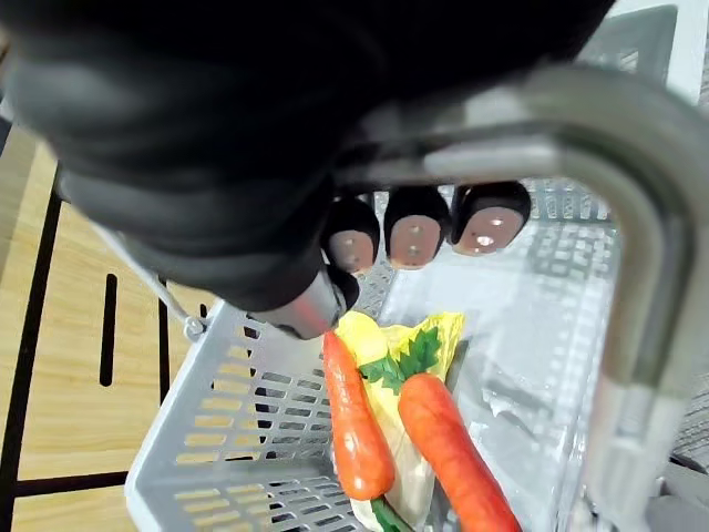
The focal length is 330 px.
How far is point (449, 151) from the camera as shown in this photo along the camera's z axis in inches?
2.46

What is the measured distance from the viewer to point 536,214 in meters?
0.305

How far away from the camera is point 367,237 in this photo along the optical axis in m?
0.095

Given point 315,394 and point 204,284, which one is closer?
point 204,284

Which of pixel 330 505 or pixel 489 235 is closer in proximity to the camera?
pixel 489 235

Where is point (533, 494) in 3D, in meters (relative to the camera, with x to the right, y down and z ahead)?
(0.137, 0.158, 0.244)

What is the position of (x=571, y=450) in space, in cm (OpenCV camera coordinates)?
(16.3, 12.5, 24.3)

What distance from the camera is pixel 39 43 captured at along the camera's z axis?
0.128ft

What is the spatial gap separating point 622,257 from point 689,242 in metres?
0.011

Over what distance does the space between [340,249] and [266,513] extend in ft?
0.775

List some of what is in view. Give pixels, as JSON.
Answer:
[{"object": "grey basket", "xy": [223, 411]}]

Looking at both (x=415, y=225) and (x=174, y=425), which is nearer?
(x=415, y=225)

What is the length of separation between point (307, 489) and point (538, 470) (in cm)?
18.2

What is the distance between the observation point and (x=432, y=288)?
13.70 inches

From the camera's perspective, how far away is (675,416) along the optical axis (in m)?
0.061

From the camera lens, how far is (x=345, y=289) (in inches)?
4.40

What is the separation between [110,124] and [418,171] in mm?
53

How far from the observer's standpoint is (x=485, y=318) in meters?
0.308
